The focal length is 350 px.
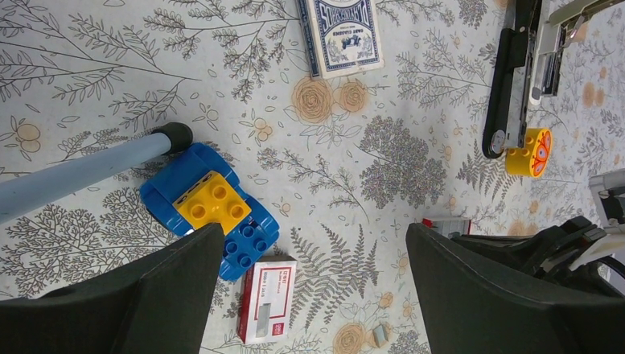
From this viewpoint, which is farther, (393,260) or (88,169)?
(393,260)

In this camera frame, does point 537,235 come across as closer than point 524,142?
Yes

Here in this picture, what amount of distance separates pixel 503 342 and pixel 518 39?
426 mm

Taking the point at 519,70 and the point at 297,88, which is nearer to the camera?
the point at 297,88

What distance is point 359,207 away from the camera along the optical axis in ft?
1.08

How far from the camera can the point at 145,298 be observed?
83 mm

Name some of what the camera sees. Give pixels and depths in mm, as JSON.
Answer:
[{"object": "closed red-white staple box", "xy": [265, 302], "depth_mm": 273}, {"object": "light-blue pole", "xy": [76, 174], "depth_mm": 147}, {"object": "yellow-orange block", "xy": [530, 152], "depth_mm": 411}, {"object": "blue card box", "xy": [341, 22], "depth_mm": 274}]

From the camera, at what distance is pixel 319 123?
29.7 cm

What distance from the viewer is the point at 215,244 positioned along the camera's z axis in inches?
5.45

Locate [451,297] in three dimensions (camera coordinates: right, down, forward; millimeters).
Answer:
(41, 35, 99)

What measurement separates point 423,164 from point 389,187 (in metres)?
0.05

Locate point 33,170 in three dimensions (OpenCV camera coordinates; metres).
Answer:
(-0.164, -0.003, 0.206)

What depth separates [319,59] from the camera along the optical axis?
0.27m

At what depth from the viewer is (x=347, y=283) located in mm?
333

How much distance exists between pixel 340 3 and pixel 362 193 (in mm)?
164

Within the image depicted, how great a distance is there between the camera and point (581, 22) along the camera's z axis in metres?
0.40

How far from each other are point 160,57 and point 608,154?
2.357ft

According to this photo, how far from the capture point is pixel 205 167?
0.22 meters
